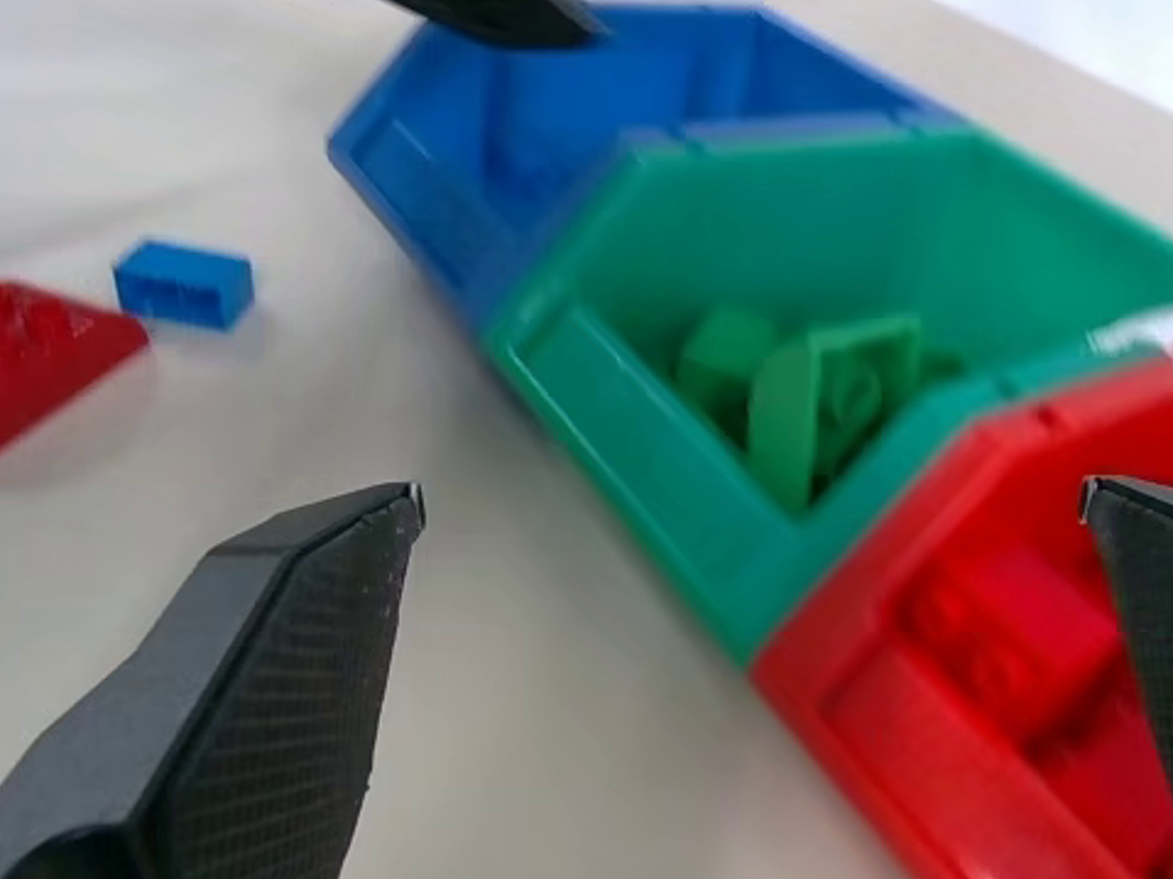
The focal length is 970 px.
Can I get the width of the small blue block at pixel <167, 282> (inches)? Digits only.
0.9
